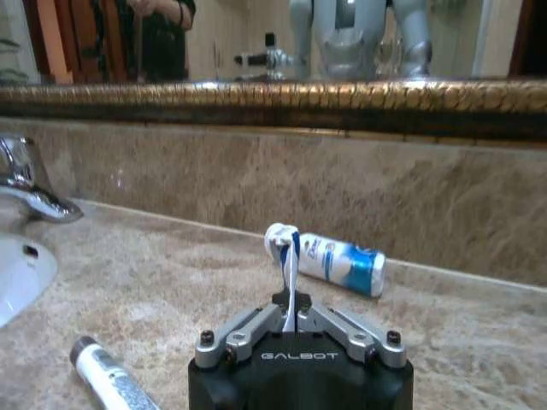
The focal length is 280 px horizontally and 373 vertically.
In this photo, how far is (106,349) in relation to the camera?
268mm

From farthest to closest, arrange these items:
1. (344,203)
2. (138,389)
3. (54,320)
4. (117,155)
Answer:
(117,155), (344,203), (54,320), (138,389)

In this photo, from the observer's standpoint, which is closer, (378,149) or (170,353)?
(170,353)

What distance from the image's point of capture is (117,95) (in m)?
0.48

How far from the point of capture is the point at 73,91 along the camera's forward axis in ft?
1.69

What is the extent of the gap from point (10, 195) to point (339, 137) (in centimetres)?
55.4

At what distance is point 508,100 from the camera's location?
0.29 meters

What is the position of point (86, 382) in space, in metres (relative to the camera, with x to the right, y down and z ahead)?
(-0.154, 0.105, 0.224)

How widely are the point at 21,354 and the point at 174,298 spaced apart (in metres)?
0.14

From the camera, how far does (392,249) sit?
38.3cm

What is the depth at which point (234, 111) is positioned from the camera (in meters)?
0.41

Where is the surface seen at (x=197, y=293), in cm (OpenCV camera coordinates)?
(-9.5, 7.6, 33.8)

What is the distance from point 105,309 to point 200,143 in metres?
0.23

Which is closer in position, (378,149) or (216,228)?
(378,149)

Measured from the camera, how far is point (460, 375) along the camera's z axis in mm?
240

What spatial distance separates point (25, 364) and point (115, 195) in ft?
1.10

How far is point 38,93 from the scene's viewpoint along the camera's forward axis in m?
0.55
